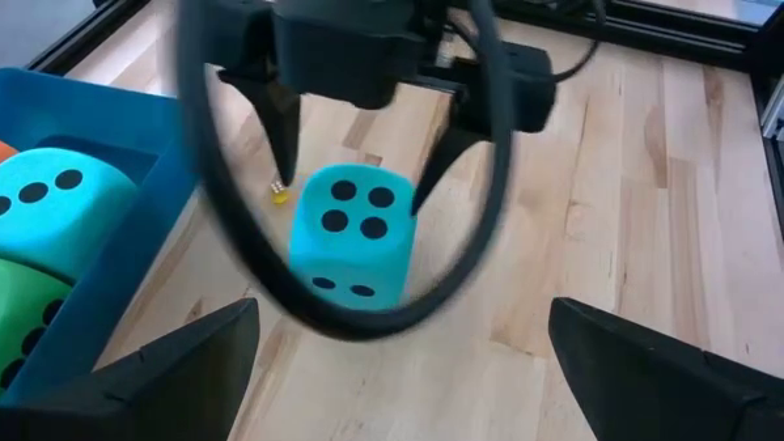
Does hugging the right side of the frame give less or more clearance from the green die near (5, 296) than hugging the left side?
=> More.
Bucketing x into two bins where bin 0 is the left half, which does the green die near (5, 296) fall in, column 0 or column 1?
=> Column 0.
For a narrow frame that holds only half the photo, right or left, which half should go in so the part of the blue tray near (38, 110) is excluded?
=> Right.
